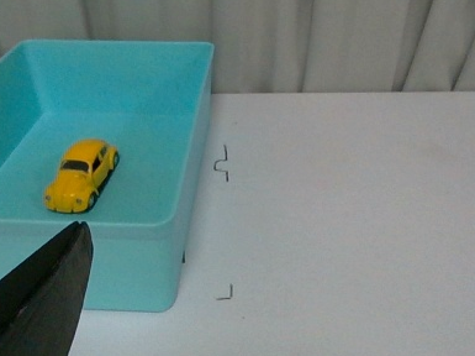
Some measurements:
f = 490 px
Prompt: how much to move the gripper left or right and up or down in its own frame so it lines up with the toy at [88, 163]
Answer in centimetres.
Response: It's 14.9cm left and 19.7cm down in the gripper's frame.

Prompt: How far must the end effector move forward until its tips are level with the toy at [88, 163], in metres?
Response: 0.305m ahead.

